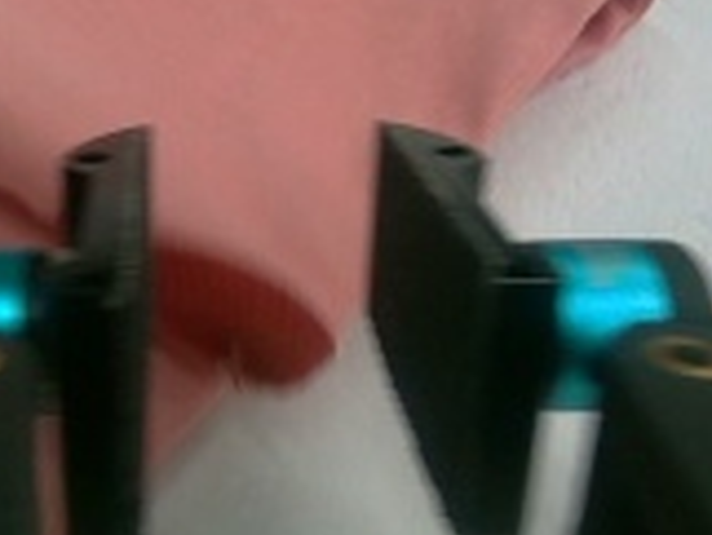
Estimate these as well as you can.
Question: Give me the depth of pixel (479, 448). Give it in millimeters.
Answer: 81 millimeters

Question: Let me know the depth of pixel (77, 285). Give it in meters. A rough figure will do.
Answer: 0.07 meters

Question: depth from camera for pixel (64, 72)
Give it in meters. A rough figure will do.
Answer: 0.15 meters

